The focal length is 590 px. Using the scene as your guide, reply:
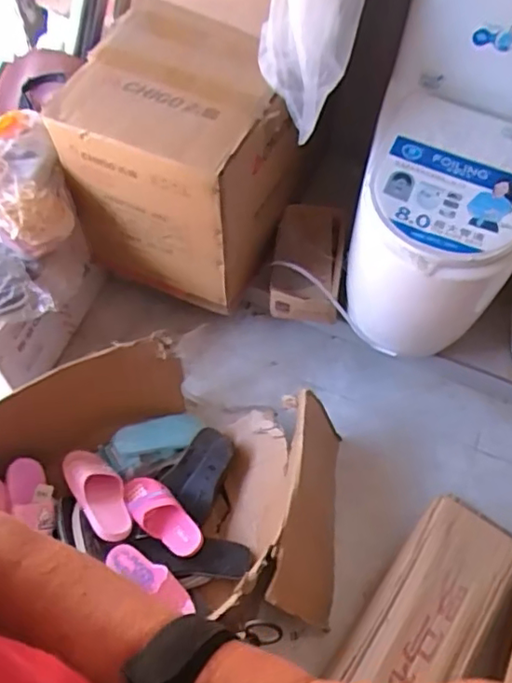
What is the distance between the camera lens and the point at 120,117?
1.224m

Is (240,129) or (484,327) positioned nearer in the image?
(240,129)

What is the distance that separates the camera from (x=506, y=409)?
1537 mm

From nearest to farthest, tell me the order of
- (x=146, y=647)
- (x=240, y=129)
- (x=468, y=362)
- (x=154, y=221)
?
(x=146, y=647) < (x=240, y=129) < (x=154, y=221) < (x=468, y=362)

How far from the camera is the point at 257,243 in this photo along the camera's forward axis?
4.999 feet

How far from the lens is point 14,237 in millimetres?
1244

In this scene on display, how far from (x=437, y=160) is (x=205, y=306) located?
667 mm

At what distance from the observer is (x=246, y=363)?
1.587 meters

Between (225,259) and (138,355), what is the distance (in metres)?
0.311

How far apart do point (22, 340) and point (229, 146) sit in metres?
0.618

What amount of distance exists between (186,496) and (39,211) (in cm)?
70.5

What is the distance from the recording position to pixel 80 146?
1189 millimetres

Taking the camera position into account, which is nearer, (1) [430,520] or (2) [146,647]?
(2) [146,647]

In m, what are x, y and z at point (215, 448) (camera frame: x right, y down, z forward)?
(-0.092, 0.245, 1.339)

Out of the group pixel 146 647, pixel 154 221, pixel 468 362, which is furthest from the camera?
pixel 468 362

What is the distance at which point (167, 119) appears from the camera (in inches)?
48.72

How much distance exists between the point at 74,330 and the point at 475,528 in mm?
1072

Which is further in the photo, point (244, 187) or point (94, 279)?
point (94, 279)

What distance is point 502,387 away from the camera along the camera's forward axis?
5.000 feet

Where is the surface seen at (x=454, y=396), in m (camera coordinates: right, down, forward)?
(0.541, 0.149, 1.567)

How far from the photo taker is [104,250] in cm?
149.7

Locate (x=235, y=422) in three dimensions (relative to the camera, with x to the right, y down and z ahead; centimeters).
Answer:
(-5.0, 19.7, 142.2)

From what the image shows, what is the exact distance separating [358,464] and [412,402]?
0.218 metres
